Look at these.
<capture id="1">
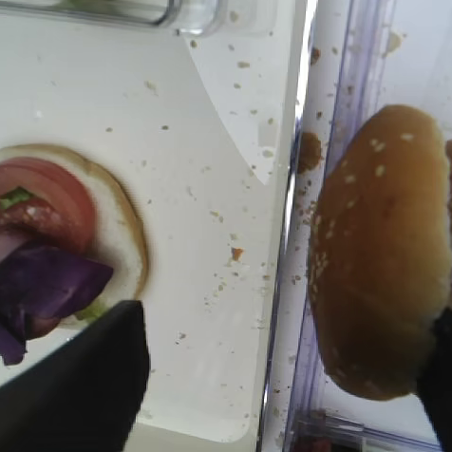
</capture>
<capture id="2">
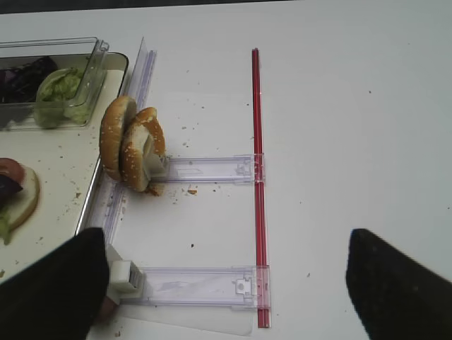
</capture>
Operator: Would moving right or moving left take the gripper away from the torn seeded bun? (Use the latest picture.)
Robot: Right.
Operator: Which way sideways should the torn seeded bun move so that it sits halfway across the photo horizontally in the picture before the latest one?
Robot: Left.
